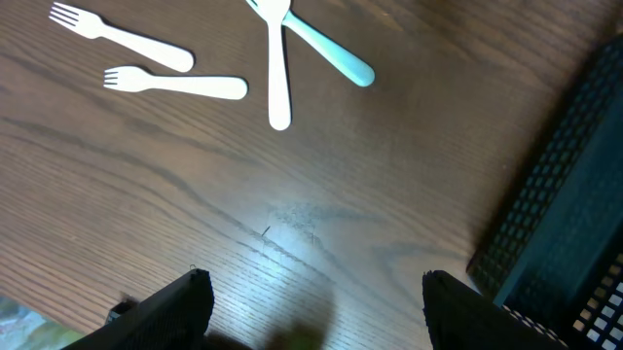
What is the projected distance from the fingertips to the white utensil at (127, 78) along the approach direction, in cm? 27.9 centimetres
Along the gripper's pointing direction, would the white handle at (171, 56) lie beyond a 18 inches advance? Nope
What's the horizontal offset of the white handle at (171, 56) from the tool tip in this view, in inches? Left 5.9 inches
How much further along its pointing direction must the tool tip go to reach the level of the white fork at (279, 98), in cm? 25.6 centimetres
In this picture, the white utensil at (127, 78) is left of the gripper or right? Left
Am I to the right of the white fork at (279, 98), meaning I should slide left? Yep
